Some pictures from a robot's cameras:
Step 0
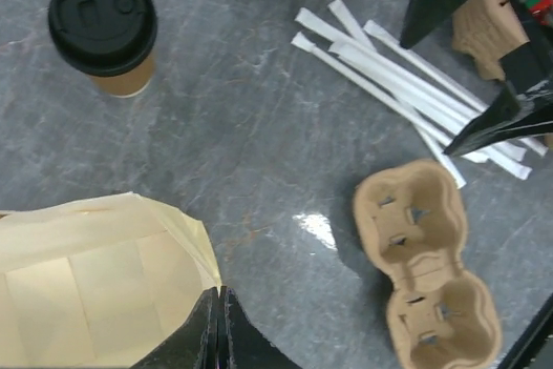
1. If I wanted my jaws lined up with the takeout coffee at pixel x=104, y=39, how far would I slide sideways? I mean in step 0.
left by 9.2cm
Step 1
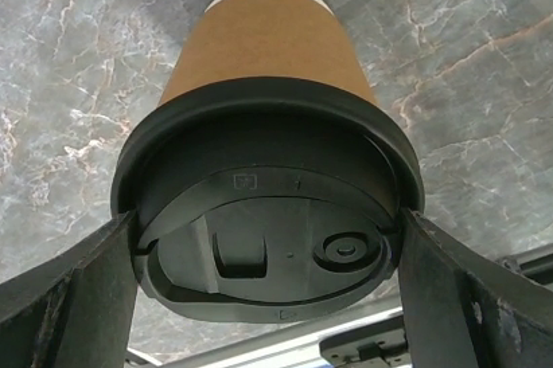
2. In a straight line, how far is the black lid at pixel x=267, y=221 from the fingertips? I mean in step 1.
about 1.4cm
